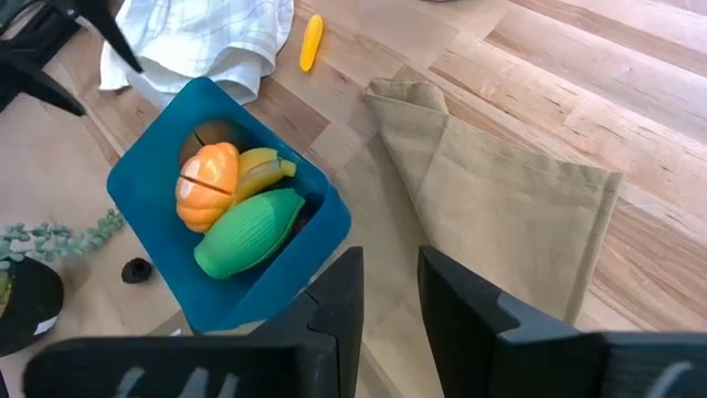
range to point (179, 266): 26.4 cm
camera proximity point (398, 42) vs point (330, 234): point (330, 234)
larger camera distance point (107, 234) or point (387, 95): point (107, 234)
